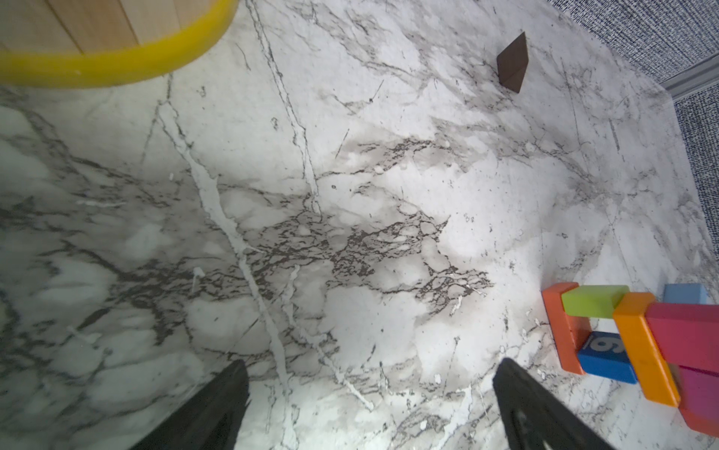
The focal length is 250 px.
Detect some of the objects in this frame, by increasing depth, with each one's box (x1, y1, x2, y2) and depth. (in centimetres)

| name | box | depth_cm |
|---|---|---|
| colorful wooden block | [613, 292, 680, 407] | 15.4 |
| colorful wooden block | [562, 285, 629, 319] | 17.2 |
| colorful wooden block | [577, 331, 637, 384] | 17.6 |
| colorful wooden block | [542, 282, 591, 375] | 19.3 |
| dark brown triangular block | [497, 32, 528, 93] | 22.5 |

